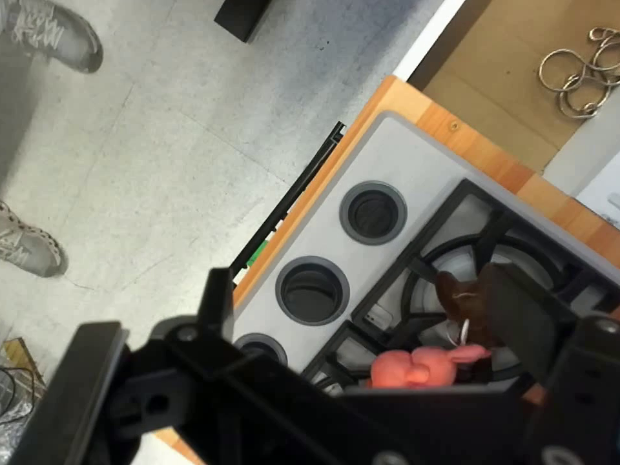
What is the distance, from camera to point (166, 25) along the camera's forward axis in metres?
0.918

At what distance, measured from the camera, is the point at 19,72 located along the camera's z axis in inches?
38.51

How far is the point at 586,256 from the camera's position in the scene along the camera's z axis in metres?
0.343

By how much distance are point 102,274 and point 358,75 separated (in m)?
0.707

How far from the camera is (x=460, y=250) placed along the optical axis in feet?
1.163

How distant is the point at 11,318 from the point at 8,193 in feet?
1.026

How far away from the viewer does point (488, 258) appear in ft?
1.122

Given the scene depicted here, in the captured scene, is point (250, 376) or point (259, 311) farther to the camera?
point (259, 311)

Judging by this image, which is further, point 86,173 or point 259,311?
point 86,173

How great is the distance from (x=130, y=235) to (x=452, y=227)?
0.843m

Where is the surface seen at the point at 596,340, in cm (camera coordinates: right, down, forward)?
(6.1, 2.3, 10.5)

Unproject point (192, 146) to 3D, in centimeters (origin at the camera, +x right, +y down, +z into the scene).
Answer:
(-24.3, -17.8, 96.7)

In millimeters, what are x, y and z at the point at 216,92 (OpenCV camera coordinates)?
(-187, -279, 936)

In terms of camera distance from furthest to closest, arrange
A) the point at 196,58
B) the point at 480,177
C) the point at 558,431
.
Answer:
the point at 196,58, the point at 480,177, the point at 558,431

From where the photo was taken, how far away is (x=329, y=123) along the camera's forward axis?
92.5cm

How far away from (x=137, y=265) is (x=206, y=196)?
234 millimetres

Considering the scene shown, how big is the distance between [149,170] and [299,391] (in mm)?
980

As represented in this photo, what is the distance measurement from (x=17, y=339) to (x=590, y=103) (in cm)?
125.2

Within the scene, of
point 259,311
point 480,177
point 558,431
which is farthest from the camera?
point 259,311

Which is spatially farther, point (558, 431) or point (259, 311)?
point (259, 311)

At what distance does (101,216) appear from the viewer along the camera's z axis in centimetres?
102.8

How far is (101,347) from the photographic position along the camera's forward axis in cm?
10.2

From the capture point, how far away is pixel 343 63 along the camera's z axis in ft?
2.941
